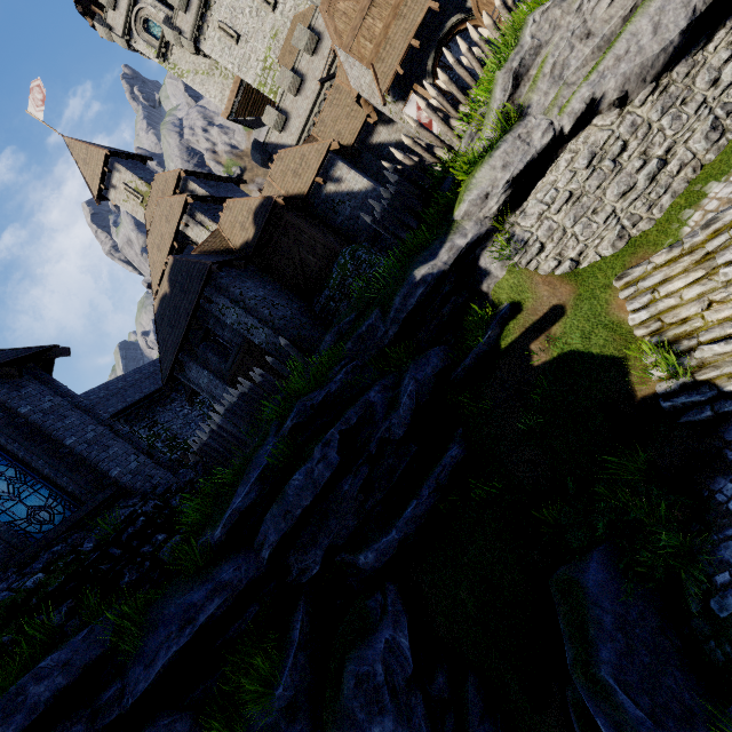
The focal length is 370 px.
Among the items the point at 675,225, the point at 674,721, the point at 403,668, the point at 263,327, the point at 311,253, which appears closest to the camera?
the point at 674,721

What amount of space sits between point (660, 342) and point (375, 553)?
24.1ft

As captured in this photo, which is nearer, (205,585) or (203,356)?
(205,585)

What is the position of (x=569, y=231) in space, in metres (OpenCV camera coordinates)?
(5.17, -3.42, 9.32)

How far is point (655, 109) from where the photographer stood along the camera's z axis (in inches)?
327

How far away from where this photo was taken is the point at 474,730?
6.48 meters

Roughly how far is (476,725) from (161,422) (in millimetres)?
26635

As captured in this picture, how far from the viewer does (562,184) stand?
9.09 m

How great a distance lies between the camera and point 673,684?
4676 millimetres

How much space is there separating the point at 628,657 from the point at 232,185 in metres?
32.5

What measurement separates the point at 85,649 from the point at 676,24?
16349mm

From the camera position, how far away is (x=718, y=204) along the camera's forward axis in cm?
750

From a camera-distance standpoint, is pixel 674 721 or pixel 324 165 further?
pixel 324 165

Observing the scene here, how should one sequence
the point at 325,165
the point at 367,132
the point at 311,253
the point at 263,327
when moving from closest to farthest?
1. the point at 263,327
2. the point at 311,253
3. the point at 325,165
4. the point at 367,132

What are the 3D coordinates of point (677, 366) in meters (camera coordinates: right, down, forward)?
(5.93, 0.01, 6.96)

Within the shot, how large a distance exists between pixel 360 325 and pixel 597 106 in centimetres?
776

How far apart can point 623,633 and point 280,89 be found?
4467 cm

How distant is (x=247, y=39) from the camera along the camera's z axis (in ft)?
114

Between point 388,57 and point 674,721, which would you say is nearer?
point 674,721

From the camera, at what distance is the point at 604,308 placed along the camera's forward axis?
8.72m

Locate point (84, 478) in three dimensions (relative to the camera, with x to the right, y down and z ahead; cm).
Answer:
(-745, 298, 967)

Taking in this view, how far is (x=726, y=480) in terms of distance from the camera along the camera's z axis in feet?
19.3

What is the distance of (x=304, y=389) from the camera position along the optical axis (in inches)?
362
